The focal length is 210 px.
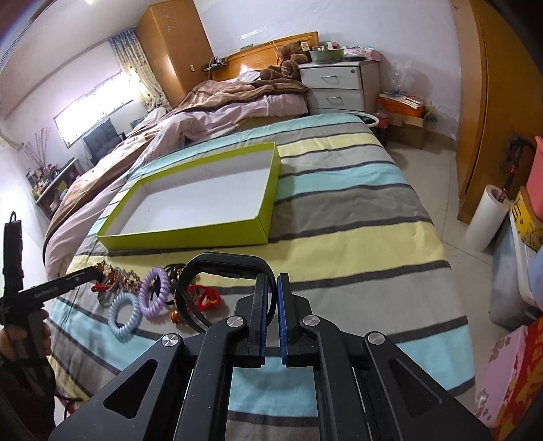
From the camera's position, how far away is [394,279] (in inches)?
5.24

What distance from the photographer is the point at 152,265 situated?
214 millimetres

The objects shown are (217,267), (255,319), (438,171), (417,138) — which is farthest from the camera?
(417,138)

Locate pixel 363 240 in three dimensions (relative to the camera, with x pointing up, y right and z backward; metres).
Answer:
(-0.010, 0.080, -0.165)

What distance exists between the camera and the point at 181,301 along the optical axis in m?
0.117

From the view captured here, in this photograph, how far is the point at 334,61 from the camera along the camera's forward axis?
85.4cm

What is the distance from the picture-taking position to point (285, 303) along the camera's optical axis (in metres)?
0.085

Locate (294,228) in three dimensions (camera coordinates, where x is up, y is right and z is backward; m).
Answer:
(-0.001, 0.023, -0.196)

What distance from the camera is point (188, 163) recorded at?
30.9 cm

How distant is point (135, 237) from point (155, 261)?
0.039 m

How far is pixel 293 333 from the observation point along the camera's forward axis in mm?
68

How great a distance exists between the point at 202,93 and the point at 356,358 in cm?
223.0

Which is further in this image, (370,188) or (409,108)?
(409,108)

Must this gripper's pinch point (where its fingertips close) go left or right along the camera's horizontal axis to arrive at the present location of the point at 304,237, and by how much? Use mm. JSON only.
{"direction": "right", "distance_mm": 30}

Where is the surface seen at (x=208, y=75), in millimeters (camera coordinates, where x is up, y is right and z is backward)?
(1812, -728, -1921)

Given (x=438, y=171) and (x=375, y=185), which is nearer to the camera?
(x=375, y=185)

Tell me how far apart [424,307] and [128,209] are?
16.85 inches

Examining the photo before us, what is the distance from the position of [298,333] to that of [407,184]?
0.694 feet

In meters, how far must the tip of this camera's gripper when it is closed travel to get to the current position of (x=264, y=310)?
0.049

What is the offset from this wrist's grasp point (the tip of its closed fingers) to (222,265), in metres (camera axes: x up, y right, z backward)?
(0.013, -0.031, 0.000)

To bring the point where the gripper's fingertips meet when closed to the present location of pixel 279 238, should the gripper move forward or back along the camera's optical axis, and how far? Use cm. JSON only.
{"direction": "forward", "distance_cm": 6.3}

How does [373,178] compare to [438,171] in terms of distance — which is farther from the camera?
[438,171]

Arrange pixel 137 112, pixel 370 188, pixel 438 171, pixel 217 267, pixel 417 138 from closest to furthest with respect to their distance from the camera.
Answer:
pixel 217 267 < pixel 370 188 < pixel 438 171 < pixel 417 138 < pixel 137 112

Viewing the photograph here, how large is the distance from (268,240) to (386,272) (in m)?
0.108

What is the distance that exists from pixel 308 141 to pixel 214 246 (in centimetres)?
22.5

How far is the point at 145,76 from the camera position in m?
1.864

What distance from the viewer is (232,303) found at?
0.522ft
